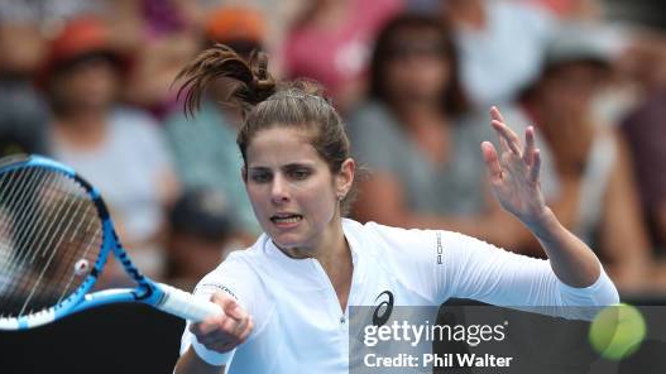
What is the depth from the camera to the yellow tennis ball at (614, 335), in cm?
1043.0
